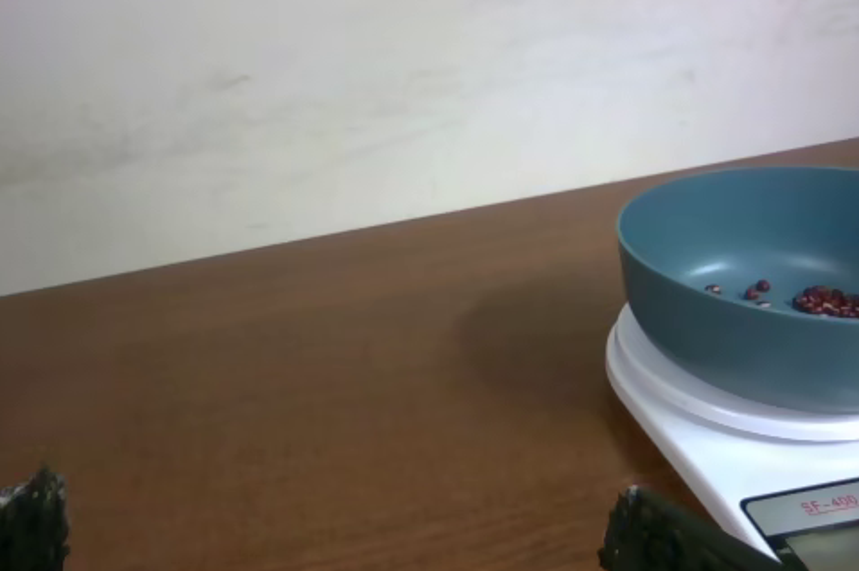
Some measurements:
How far does the bowl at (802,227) sit to either side of the jaws? Reply in plain English. Laterally, the bowl lies away from the gripper tips by 27 cm right.
How much more forward travel do the fingers need to be level with the scale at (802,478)? Reply in plain English. Along the tool axis, the scale sits beyond the tool tip by 13 cm.
Along the gripper's pointing direction, how far is the fingertip plane from the bowl? Reply in plain English. Along the tool axis, the bowl sits beyond the tool tip by 26 cm.
Looking down from my wrist, is the scale off to my left? True or false? false
